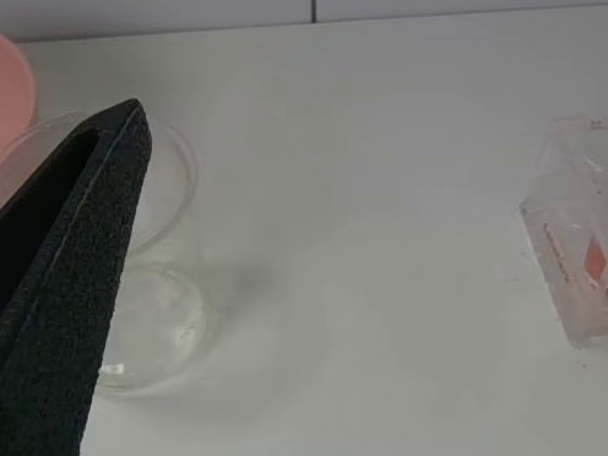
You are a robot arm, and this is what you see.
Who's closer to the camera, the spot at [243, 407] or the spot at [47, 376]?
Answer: Going with the spot at [47, 376].
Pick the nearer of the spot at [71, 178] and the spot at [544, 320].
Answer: Looks like the spot at [71, 178].
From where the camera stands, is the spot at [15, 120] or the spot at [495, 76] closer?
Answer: The nearer one is the spot at [15, 120].
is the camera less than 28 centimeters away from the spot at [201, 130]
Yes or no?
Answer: no
